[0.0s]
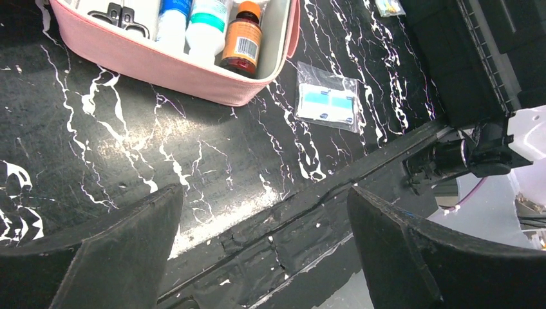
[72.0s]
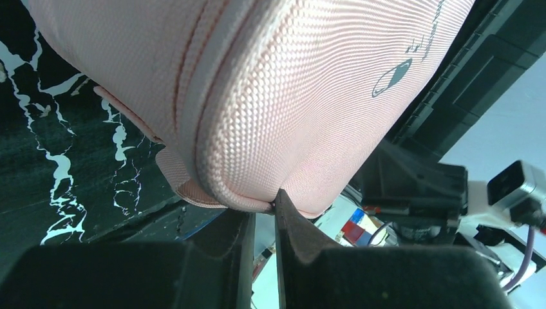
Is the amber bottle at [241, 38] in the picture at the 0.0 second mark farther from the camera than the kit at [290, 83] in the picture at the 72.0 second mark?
Yes

